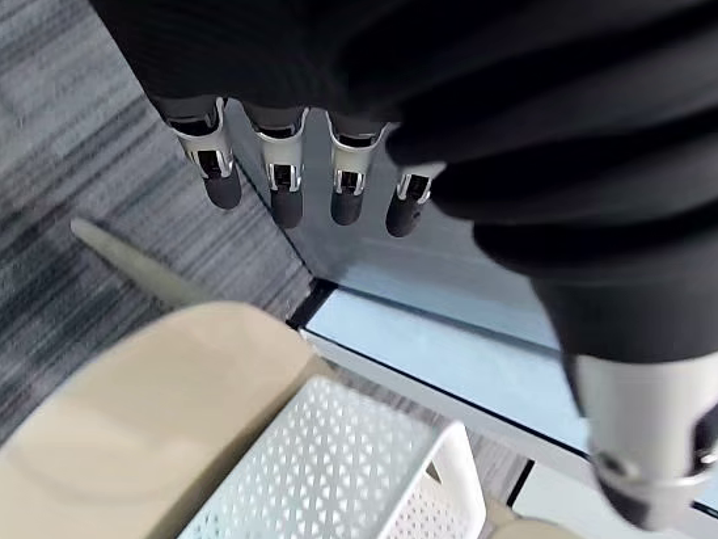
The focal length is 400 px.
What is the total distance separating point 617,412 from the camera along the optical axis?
73mm

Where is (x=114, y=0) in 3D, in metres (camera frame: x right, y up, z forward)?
(-0.042, 0.047, 0.072)

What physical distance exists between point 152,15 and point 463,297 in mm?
700

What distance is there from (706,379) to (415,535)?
460 mm

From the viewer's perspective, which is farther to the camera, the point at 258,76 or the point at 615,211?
the point at 258,76

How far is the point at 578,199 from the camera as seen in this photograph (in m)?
0.057

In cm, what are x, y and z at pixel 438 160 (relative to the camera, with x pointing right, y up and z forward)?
(1.3, 1.8, 6.7)

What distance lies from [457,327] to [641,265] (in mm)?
734

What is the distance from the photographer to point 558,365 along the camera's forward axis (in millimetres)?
638

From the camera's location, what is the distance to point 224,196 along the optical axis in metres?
0.172

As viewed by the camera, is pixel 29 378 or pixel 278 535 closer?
pixel 278 535

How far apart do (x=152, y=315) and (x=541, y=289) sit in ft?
2.392

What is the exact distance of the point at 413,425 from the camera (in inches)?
10.86

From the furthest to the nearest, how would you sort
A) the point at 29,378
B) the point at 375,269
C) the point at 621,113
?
the point at 375,269, the point at 29,378, the point at 621,113

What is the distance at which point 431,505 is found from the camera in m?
0.441

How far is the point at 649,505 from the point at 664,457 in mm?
24

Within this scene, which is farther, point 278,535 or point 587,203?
point 278,535

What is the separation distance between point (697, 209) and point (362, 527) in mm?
258

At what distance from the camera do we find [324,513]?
0.257m

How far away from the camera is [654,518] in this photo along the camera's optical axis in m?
0.095

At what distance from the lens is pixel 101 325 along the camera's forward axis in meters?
0.628

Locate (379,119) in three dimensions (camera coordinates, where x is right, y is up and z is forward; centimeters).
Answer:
(0.4, 2.7, 7.4)

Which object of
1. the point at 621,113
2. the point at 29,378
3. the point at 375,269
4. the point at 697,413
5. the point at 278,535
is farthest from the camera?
the point at 375,269
